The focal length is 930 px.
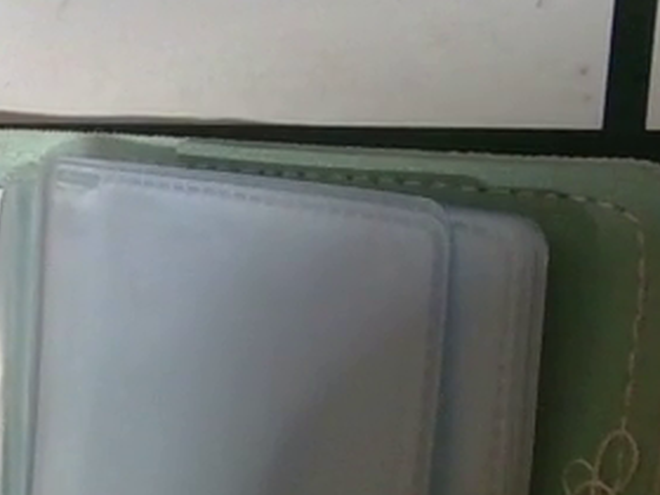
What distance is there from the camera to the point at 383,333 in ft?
0.314

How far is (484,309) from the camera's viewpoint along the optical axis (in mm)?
92

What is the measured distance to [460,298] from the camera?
0.305 ft

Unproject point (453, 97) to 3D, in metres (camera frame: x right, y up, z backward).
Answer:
(0.013, 0.016, -0.100)

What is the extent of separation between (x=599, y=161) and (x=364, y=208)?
0.90 inches

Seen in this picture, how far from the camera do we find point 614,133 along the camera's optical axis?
0.092 m

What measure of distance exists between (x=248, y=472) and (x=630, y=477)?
0.040m

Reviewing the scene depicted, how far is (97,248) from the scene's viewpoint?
0.115 meters

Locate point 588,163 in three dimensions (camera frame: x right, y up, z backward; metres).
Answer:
(0.024, 0.008, -0.092)

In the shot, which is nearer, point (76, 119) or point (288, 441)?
point (288, 441)

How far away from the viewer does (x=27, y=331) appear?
0.126 metres

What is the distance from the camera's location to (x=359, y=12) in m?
0.106

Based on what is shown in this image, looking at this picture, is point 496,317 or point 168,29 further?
point 168,29

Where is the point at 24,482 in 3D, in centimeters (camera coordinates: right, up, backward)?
(-4.3, -3.3, -12.6)

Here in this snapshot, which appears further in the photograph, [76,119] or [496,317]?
[76,119]

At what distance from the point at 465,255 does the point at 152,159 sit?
0.150ft

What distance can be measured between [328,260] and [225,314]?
0.015m

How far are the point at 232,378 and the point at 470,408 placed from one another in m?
0.028

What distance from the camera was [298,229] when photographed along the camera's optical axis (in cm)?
10.0

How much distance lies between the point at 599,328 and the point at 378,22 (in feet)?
0.133

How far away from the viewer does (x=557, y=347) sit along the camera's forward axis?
0.093 meters
